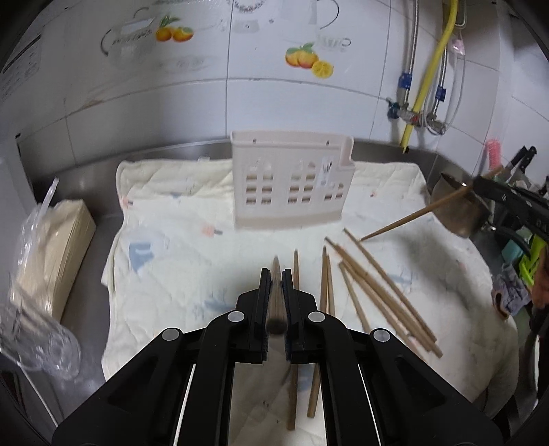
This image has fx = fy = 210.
Between pixel (x=396, y=289) and pixel (x=263, y=399), which is at greater depth?
a. pixel (x=263, y=399)
b. pixel (x=396, y=289)
Answer: b.
Between pixel (x=412, y=186) and pixel (x=422, y=304), which is at greater depth?
a. pixel (x=412, y=186)
b. pixel (x=422, y=304)
Answer: a.
Between pixel (x=263, y=64) and pixel (x=380, y=340), which is at greater depth?
a. pixel (x=263, y=64)
b. pixel (x=380, y=340)
Answer: a.
